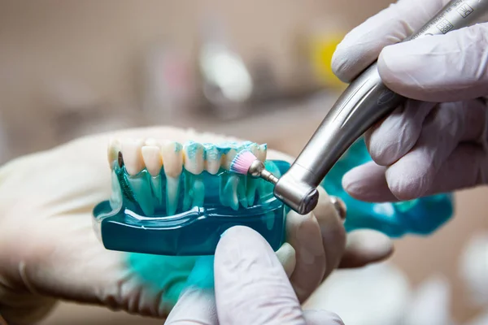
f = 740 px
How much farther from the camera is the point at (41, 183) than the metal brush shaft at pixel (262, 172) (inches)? Roughly 2.2 inches.
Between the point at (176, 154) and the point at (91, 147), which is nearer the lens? The point at (176, 154).
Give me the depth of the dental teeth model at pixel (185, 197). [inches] Roughly 9.9 inches.
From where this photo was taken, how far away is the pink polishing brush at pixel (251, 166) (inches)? Roughly 9.5 inches.
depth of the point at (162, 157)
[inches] Roughly 9.8 inches.
